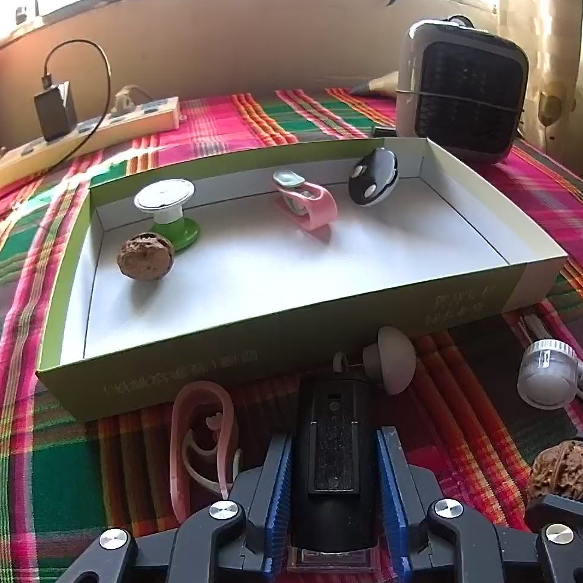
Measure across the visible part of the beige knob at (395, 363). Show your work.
Real size ≈ 2.0 cm
Opposite edges: (372, 344), (412, 377)
Apparent size = √((412 - 372)² + (377 - 344)²) = 52 px
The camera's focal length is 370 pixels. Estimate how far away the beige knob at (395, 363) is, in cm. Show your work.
Depth = focal length · real size / apparent size = 370 · 2.0 / 52 = 14.2 cm
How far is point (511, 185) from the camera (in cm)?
29.0
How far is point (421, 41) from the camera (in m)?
0.221
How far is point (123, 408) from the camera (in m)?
0.126
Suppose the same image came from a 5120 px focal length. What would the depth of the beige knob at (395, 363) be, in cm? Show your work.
Depth = focal length · real size / apparent size = 5120 · 2.0 / 52 = 196.9 cm
